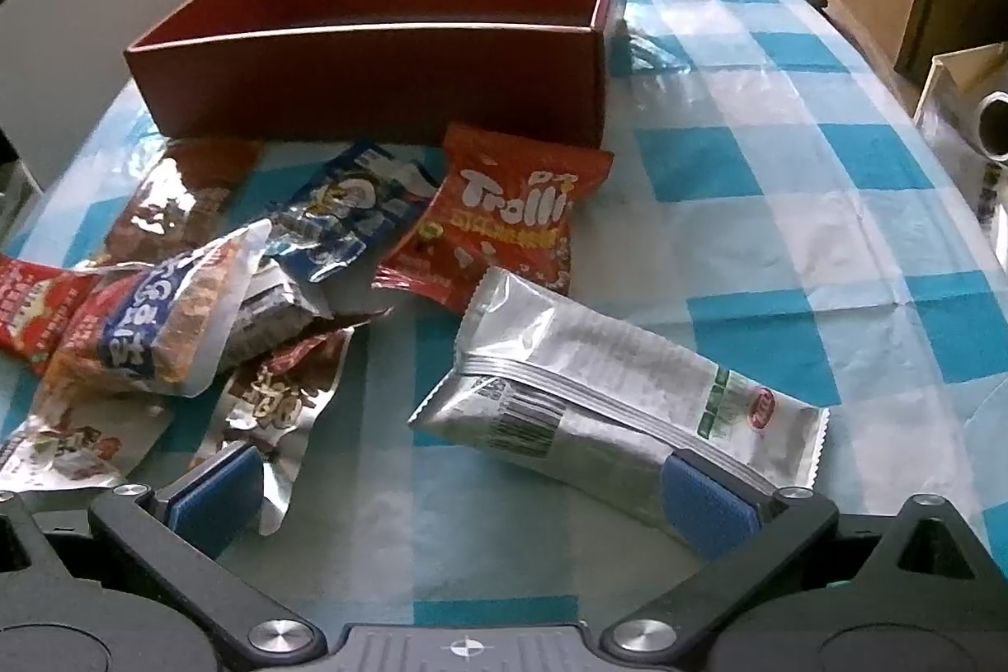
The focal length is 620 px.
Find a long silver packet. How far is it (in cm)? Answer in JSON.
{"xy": [580, 396], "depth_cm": 19.5}
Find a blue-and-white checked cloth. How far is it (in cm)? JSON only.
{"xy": [777, 221], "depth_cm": 25.9}
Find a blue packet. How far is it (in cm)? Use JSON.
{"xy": [365, 195], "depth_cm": 27.5}
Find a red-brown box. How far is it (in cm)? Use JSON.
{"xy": [374, 35], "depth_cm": 27.0}
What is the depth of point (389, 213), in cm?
27.2
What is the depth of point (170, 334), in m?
0.206
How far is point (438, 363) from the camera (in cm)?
23.9
